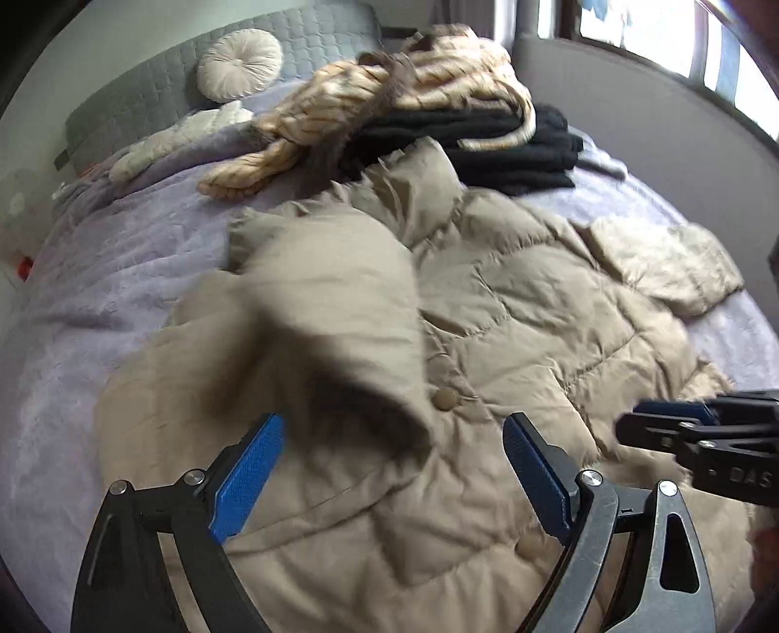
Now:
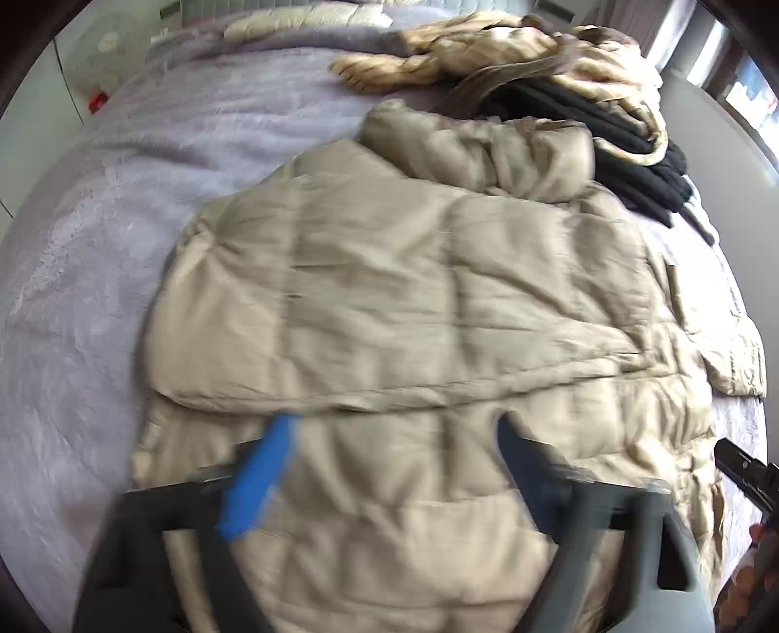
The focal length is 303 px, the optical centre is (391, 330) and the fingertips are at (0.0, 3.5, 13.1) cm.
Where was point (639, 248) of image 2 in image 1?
[539, 233]
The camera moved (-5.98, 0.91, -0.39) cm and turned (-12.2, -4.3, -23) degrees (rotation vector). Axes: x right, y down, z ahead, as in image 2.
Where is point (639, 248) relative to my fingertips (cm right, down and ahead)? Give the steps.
In image 1: (539, 233)
Lens distortion: too large to triangulate
Estimated depth: about 20.2 cm
Right of the camera: about 23.0 cm
Down from the camera: about -7.6 cm
Offset = (right, down, depth) - fingertips = (23.0, -7.6, 20.2) - (0.0, 3.5, 13.1) = (23.0, -11.1, 7.1) cm
Between the fingers? no
